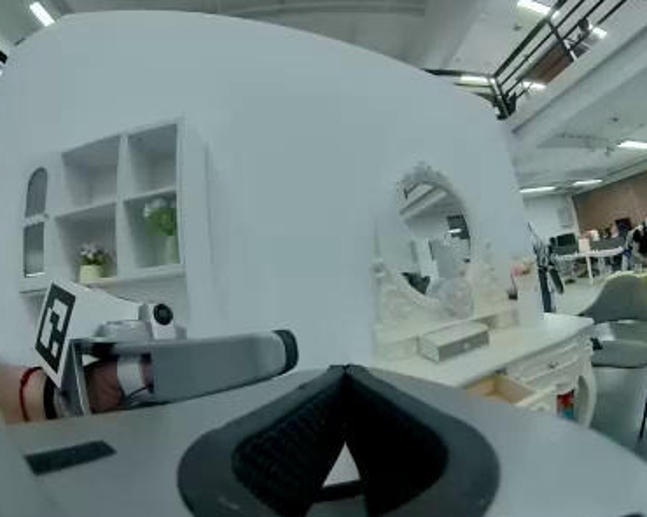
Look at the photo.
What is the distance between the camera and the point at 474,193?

1220 mm

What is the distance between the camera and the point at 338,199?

1195 mm

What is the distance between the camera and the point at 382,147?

1221 mm

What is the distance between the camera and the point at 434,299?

1150 mm

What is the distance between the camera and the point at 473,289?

1175 mm

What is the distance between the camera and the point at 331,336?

1155 mm

